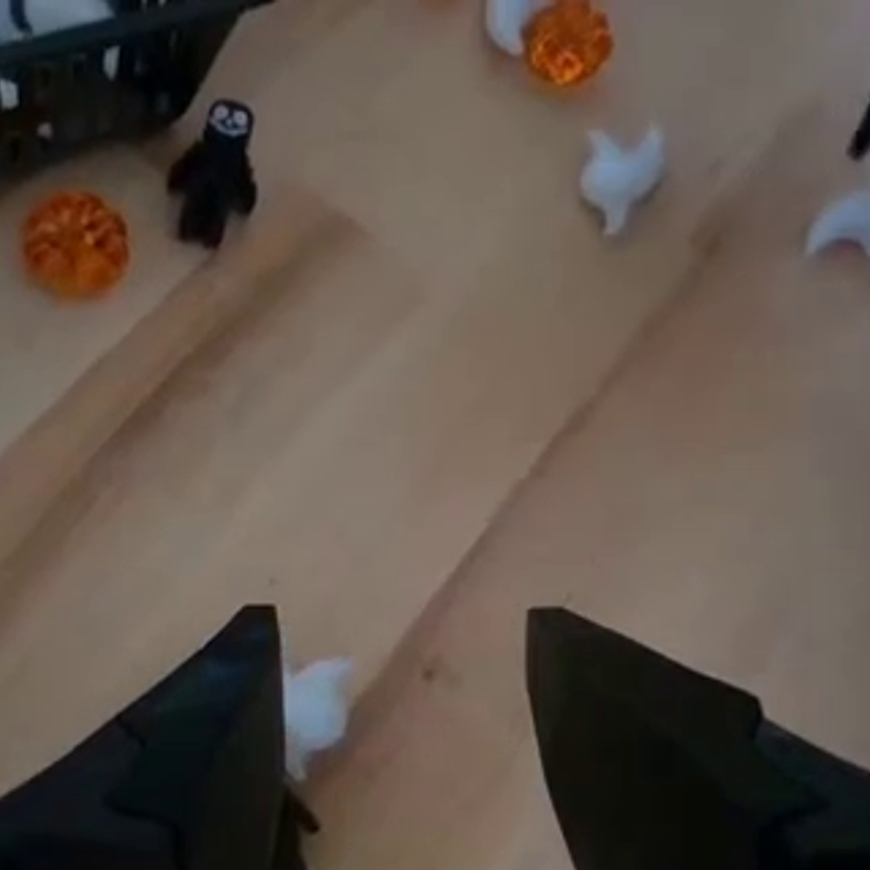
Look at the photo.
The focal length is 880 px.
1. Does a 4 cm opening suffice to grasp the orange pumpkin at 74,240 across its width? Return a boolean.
True
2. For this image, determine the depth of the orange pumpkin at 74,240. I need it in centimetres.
19.5 cm
